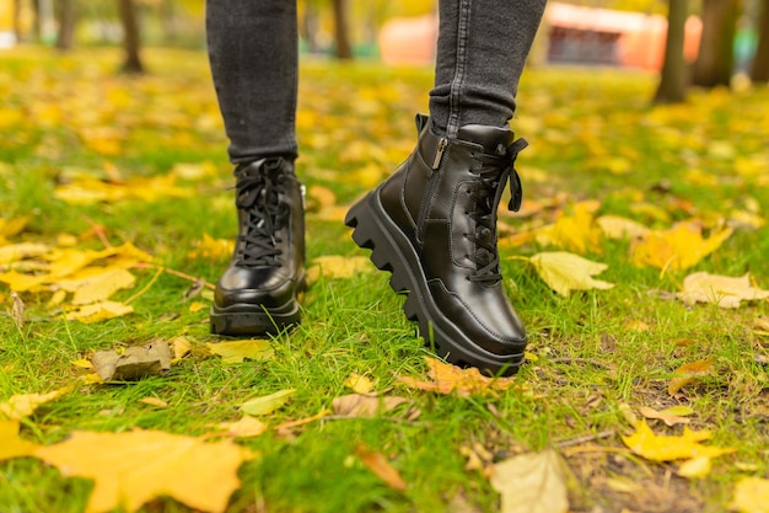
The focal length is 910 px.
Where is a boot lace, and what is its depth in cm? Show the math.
Pixel: (490, 207)
Opposite edges: (479, 281), (512, 143)
Size in pixels = sqrt((512 - 479)**2 + (281 - 143)**2) = 142 px
Physical size ~ 14.2 cm
Depth = focal length * physical size / size in pixels = 910 * 14.2 / 142 = 91.0 cm
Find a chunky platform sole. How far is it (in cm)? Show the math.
Pixel: (419, 293)
Opposite edges: (353, 207), (493, 374)
Size in pixels = sqrt((493 - 353)**2 + (374 - 207)**2) = 218 px
Physical size ~ 22.7 cm
Depth = focal length * physical size / size in pixels = 910 * 22.7 / 218 = 94.8 cm
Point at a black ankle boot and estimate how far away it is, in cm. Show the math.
Pixel: (448, 244)
Opposite edges: (426, 118), (468, 364)
Size in pixels = sqrt((468 - 426)**2 + (364 - 118)**2) = 250 px
Physical size ~ 25.0 cm
Depth = focal length * physical size / size in pixels = 910 * 25.0 / 250 = 91.0 cm
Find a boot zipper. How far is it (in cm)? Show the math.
Pixel: (430, 187)
Opposite edges: (417, 239), (444, 138)
Size in pixels = sqrt((444 - 417)**2 + (239 - 138)**2) = 105 px
Physical size ~ 10.8 cm
Depth = focal length * physical size / size in pixels = 910 * 10.8 / 105 = 93.6 cm
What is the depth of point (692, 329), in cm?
97.8
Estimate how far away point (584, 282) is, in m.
1.03
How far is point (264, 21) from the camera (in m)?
1.01
